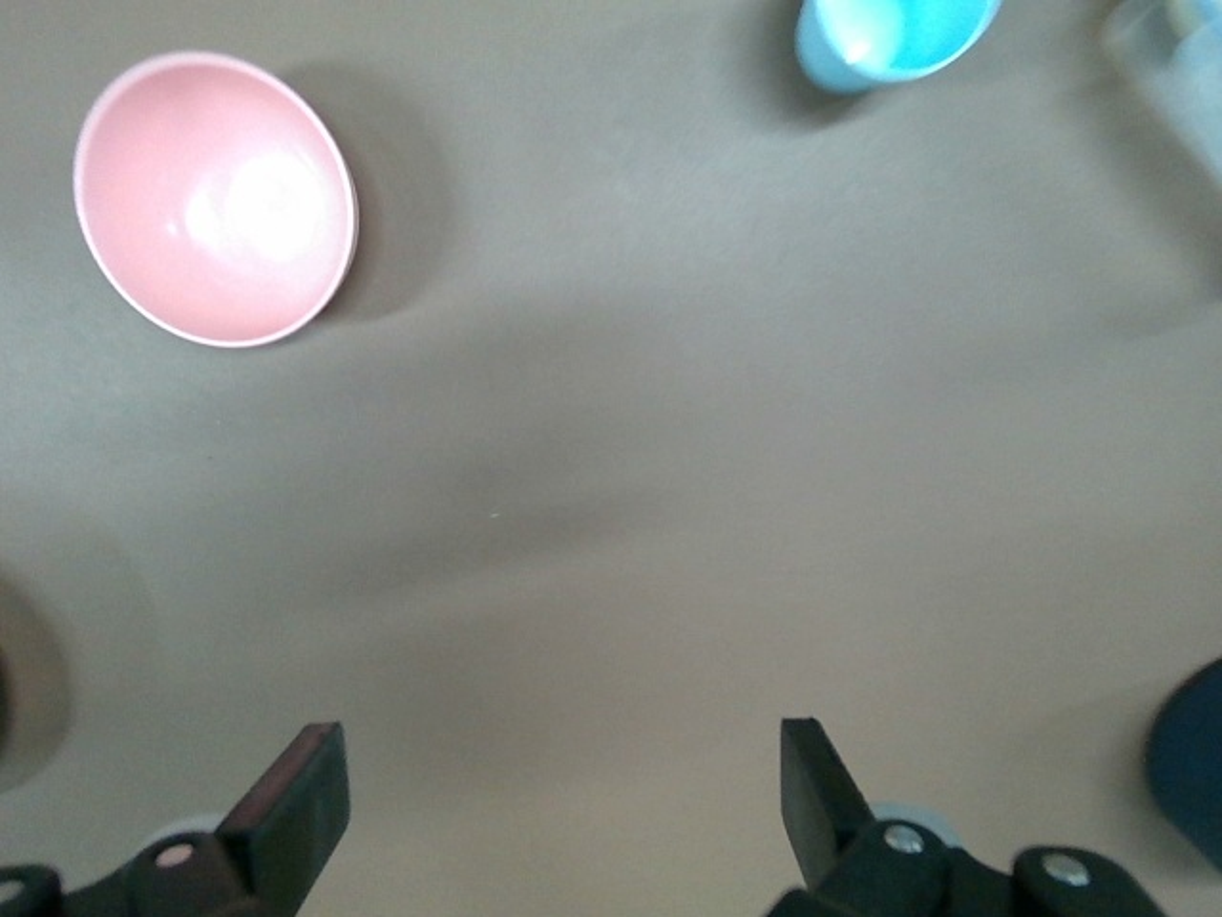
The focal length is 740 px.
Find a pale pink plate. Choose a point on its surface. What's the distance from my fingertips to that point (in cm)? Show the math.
Where the fingertips would meet: at (567, 730), depth ≈ 16.4 cm
Pale pink plate: at (210, 180), depth ≈ 39.1 cm
Forward = object depth - fingertip depth = 39.1 - 16.4 = 22.7 cm
Right of the fingertips ≈ -20.5 cm
Down from the fingertips ≈ -21.0 cm
Distance = √(forward² + right² + down²) = √(22.7² + (-20.5)² + (-21.0)²) = 37.1 cm
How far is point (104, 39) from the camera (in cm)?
38.2
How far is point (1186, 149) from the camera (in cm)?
39.4
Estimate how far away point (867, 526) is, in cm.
45.3
